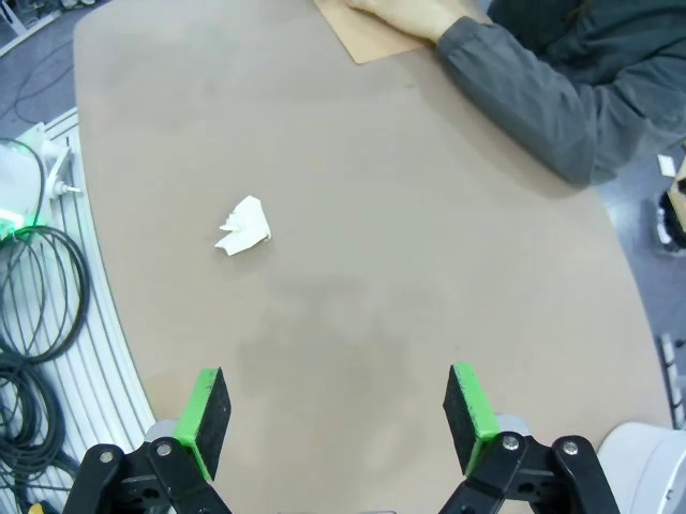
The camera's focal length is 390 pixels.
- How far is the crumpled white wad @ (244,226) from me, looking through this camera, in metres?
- It's roughly 0.39 metres from the lens.
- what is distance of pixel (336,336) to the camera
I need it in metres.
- The depth is 0.38 metres.
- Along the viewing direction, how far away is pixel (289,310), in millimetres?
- Looks like 384 millimetres.
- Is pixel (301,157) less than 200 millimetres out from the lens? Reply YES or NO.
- NO.
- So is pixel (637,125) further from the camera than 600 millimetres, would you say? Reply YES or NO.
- NO.
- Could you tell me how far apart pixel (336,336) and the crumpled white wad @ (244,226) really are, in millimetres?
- Somewhere around 146 millimetres.
